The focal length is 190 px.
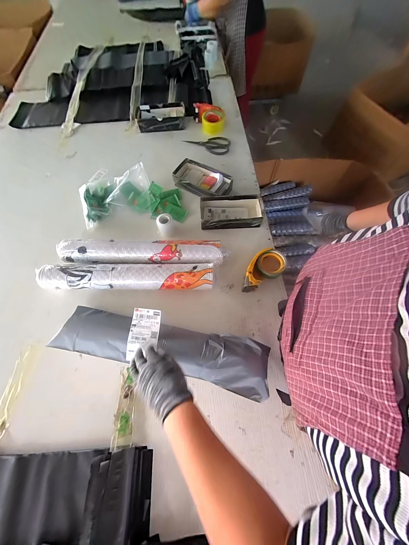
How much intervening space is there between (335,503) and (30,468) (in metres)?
0.615

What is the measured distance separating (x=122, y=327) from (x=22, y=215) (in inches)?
31.46

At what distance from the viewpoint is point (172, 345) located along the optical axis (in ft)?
1.506

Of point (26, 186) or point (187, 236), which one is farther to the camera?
point (26, 186)

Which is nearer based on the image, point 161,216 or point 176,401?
point 176,401

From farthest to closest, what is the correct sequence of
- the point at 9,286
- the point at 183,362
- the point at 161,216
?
the point at 9,286, the point at 161,216, the point at 183,362

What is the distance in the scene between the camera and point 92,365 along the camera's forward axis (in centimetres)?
53.2

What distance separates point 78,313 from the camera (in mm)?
523

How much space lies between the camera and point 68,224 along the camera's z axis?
947 millimetres

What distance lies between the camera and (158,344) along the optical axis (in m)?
0.456

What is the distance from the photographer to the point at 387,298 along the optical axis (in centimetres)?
20.7

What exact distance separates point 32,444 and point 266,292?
709 mm

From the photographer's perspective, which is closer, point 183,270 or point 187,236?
point 183,270

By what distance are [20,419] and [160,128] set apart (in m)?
1.184

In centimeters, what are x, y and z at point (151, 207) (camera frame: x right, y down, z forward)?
(-20.0, -24.7, 71.6)

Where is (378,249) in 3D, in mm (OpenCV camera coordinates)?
(223, -30, 243)

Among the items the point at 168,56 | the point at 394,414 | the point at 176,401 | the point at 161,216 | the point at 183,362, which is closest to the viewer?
the point at 394,414

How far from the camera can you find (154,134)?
937mm

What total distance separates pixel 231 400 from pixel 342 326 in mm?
372

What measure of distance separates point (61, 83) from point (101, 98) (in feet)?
1.116

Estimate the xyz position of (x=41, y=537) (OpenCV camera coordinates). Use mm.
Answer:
(-330, 537, 383)

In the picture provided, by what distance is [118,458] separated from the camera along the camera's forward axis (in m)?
0.402

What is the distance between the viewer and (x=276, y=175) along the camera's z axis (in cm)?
126.9
